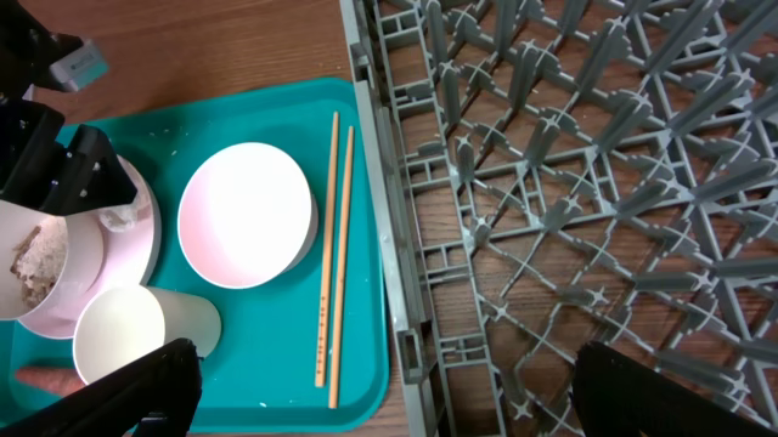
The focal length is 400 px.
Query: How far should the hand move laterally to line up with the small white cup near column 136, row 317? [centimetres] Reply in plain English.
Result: The lateral move that lines the hand up with the small white cup near column 136, row 317 is 18.2 centimetres to the left.
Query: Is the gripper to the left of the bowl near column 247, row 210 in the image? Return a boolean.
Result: false
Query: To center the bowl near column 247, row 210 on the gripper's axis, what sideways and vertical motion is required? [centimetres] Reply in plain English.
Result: The alignment correction needed for the bowl near column 247, row 210 in the gripper frame is 12.7 centimetres to the left and 7.3 centimetres down.
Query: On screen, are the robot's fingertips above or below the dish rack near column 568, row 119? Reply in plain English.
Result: The robot's fingertips appear below the dish rack near column 568, row 119 in the shot.
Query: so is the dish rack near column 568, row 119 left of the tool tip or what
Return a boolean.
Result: false
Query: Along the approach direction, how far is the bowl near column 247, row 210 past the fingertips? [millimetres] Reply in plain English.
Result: Counting only the direction the gripper points, the bowl near column 247, row 210 is ahead of the jaw tips by 256 millimetres.
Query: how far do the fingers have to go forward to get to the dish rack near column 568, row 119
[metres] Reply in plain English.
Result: The forward distance from the fingertips along the approach axis to the dish rack near column 568, row 119 is 0.227 metres.
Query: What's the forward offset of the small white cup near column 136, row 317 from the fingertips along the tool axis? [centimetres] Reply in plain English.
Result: For the fingertips to be even with the small white cup near column 136, row 317, the arm must advance 15.5 centimetres.
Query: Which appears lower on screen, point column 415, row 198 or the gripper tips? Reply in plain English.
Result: In the picture, the gripper tips appear lower than point column 415, row 198.
